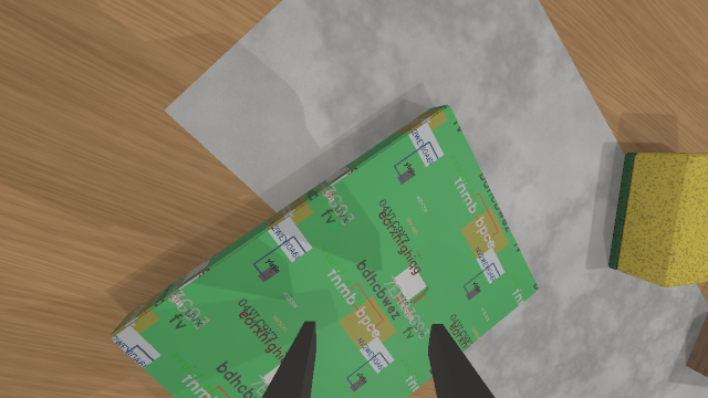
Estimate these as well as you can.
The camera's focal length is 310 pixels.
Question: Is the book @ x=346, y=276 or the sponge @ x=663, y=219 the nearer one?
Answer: The book.

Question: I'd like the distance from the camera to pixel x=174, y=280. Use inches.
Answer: 6.7in.

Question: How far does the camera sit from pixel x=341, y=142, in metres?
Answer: 0.182m.

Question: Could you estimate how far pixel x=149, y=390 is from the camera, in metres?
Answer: 0.176m.

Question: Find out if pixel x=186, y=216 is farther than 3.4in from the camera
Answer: Yep.

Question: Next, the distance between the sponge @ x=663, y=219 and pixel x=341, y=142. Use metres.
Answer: 0.233m.

